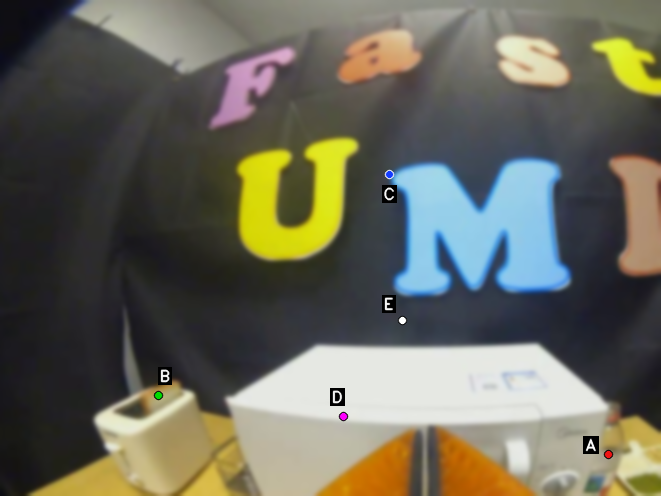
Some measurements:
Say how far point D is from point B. I get 0.376 metres.
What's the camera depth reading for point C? Maybe 0.672 metres.
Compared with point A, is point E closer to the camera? no
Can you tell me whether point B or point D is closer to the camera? Point D.
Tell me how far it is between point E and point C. I'd say 0.336 metres.
